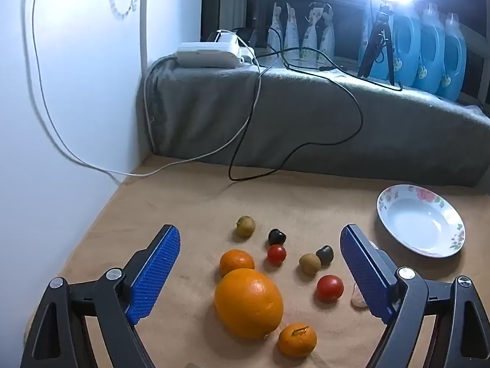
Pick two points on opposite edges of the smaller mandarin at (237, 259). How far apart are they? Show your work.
Real size ≈ 4.1 cm
Endpoints: (218, 265), (252, 256)
Size in pixels = √((252 - 218)² + (265 - 256)²) = 35 px
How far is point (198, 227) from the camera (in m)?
0.314
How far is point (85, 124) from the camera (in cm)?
26.4
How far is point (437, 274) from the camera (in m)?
0.227
